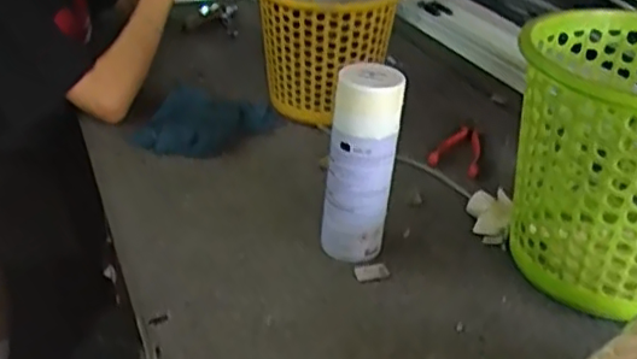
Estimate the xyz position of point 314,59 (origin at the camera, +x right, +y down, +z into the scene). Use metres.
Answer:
(-0.006, -0.166, 1.002)

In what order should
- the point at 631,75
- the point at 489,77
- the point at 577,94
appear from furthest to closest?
the point at 489,77, the point at 631,75, the point at 577,94

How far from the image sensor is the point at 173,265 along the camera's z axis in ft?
2.519

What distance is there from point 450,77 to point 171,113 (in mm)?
515

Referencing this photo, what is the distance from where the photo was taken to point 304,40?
0.988 metres

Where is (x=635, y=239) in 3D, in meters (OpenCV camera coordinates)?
(0.285, 0.054, 0.670)

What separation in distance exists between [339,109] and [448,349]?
0.834 feet

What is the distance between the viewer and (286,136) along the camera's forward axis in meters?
1.035

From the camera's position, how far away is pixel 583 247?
701mm

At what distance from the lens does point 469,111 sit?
1149 mm

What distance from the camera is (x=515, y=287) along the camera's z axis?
78.7 centimetres

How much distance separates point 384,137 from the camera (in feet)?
2.393

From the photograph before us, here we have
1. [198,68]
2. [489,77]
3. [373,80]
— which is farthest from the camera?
[489,77]

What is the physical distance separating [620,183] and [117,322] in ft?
2.104

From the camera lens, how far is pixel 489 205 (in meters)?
0.870

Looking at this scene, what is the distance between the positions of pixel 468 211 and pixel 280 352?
0.318 metres

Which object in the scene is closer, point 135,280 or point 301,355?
point 301,355

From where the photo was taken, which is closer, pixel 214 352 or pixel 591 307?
pixel 214 352

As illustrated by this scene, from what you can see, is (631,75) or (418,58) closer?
(631,75)

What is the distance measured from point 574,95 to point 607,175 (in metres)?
0.075

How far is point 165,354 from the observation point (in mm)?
655

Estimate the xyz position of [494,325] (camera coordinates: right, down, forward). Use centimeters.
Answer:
(17.5, 14.6, 73.4)

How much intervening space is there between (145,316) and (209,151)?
13.67 inches
